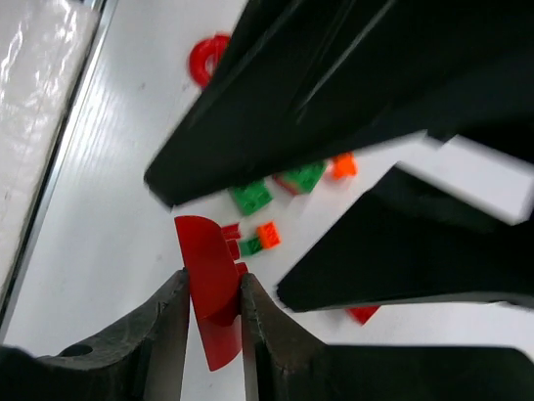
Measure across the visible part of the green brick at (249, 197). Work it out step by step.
Real span ≈ 3.2 cm
Endpoints: (237, 203), (267, 189)
Span in the image = √((267 - 237)² + (203 - 189)²) = 33 px
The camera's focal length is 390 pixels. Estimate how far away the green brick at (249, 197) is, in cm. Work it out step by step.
Distance = focal length × real span / span in the image = 390 × 3.2 / 33 = 37.8 cm
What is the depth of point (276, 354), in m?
0.07
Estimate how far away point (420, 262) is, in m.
0.14
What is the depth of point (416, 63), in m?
0.06
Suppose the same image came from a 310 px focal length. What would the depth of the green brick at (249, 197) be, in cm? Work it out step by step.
Distance = focal length × real span / span in the image = 310 × 3.2 / 33 = 30.1 cm
